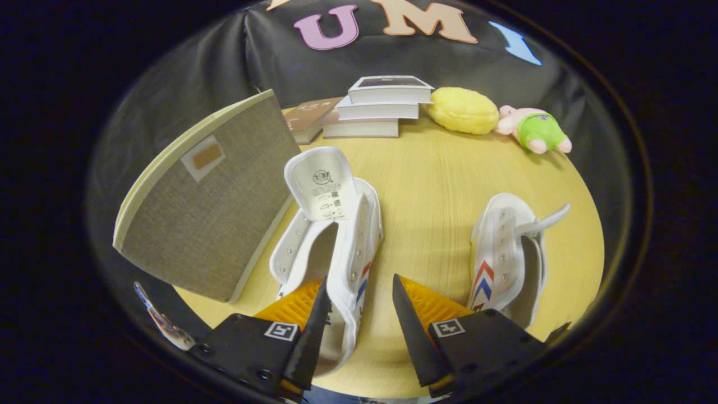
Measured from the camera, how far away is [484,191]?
8.81 inches

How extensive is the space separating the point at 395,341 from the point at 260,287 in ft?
0.521

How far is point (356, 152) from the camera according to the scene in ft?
1.072

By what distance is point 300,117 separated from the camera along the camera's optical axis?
16.58 inches

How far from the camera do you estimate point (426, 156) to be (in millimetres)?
296

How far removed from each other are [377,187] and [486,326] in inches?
9.00

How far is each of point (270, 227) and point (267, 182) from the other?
70 mm

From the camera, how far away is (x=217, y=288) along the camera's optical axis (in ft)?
0.457

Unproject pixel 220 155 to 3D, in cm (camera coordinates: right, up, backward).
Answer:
(-14.3, 6.2, -13.6)

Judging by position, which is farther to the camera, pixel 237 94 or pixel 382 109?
pixel 237 94

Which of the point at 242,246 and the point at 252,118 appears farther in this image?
the point at 242,246

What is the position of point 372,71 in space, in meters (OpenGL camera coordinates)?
(0.040, 0.652, -0.550)

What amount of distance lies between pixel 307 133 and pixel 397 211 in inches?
11.31

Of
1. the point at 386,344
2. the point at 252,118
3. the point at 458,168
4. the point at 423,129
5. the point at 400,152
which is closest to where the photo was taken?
the point at 386,344

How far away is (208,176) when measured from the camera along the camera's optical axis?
0.420 ft

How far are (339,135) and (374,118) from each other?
87 mm

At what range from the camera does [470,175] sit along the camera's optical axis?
25.0cm

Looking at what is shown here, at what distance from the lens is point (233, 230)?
0.564ft

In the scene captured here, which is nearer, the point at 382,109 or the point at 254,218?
the point at 254,218

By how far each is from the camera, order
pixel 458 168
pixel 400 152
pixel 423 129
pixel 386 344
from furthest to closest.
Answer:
pixel 423 129 → pixel 400 152 → pixel 458 168 → pixel 386 344

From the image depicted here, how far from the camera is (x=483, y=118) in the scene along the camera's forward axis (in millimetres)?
272

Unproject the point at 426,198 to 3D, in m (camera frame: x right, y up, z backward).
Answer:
(0.083, 0.017, -0.232)

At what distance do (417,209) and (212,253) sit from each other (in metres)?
0.245
